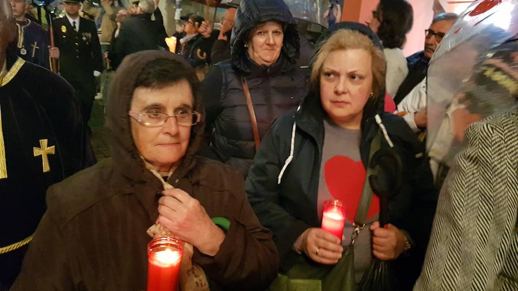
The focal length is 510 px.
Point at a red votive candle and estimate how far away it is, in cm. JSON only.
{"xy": [334, 218], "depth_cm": 119.1}
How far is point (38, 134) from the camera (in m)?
1.218
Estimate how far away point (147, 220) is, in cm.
106.1
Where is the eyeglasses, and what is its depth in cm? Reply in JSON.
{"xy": [164, 118], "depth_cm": 104.7}
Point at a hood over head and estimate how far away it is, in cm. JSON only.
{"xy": [122, 121], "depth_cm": 102.7}
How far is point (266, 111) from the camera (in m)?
1.667
